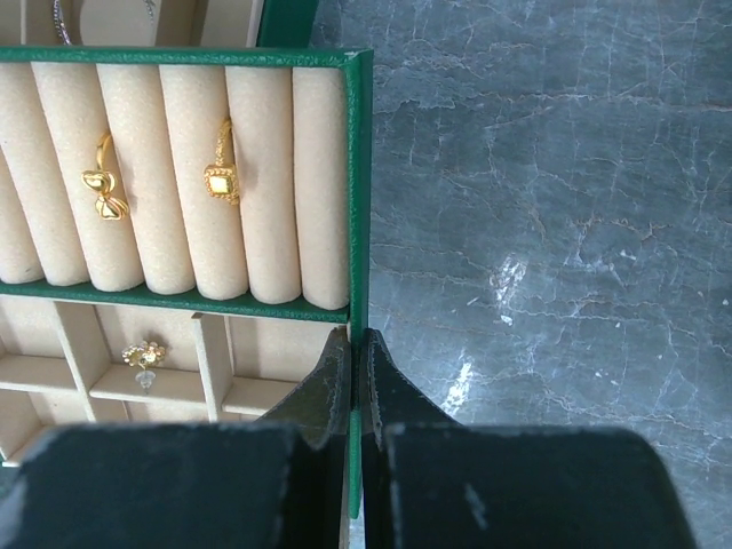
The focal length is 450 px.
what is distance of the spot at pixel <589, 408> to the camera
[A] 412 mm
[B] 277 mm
[B]
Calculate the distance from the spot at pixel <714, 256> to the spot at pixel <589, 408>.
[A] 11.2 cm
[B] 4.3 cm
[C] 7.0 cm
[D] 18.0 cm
[A]
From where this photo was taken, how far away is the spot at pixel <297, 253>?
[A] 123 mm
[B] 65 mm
[A]
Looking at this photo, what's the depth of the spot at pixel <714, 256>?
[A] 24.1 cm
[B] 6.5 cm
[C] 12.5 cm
[A]
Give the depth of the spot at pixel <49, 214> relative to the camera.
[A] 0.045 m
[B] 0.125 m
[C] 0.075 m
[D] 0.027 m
[B]
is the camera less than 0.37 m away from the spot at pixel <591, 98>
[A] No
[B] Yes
[B]
